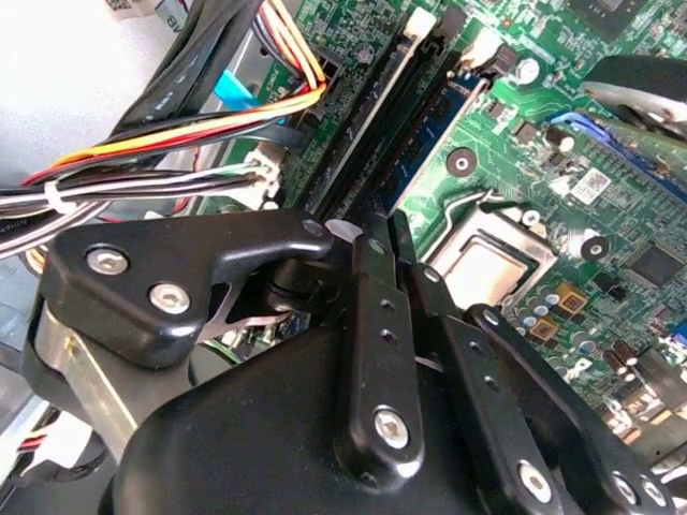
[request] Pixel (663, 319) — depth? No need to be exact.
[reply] Approximately 8 in.
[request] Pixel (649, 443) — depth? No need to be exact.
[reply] Approximately 8 in.
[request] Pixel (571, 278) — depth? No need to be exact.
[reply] Approximately 8 in.
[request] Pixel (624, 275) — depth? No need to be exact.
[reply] Approximately 8 in.
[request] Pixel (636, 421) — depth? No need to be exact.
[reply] Approximately 9 in.
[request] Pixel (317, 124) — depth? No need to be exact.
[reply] Approximately 6 in.
